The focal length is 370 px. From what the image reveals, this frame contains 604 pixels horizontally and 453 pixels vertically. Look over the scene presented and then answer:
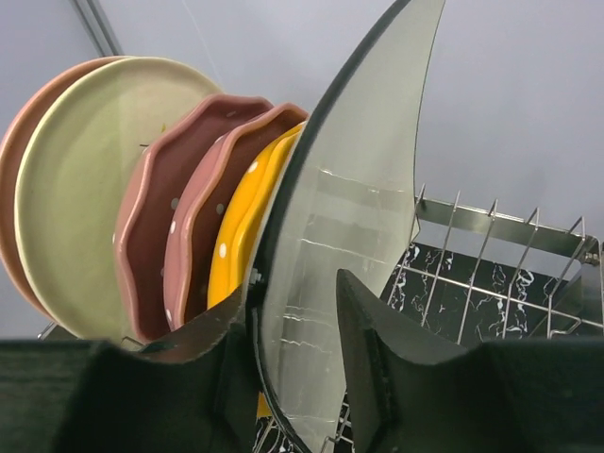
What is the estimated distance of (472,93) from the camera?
1.587ft

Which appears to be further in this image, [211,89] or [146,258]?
[211,89]

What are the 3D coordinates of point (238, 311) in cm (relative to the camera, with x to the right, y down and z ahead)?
(-1.8, 2.1, 9.8)

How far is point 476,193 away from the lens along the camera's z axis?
23.67 inches

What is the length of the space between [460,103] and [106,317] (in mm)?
486

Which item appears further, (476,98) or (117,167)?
(476,98)

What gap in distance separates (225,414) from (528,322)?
68.6cm

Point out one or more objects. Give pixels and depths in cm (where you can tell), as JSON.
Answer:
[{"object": "grey plate", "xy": [349, 189]}, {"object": "orange plate", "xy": [241, 217], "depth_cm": 16.6}]

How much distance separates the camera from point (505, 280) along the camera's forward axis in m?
0.672

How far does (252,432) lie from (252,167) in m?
0.119

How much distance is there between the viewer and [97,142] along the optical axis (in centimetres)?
21.9

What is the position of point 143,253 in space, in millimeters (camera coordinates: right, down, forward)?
(-82, 11, 186)

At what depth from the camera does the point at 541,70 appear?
1.415ft

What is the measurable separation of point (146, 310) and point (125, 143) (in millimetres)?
111

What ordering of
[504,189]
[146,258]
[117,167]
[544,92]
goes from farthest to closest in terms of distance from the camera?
[504,189]
[544,92]
[117,167]
[146,258]

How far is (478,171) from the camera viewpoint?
0.567m

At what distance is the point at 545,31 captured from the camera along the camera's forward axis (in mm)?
403

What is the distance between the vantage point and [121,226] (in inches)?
7.24
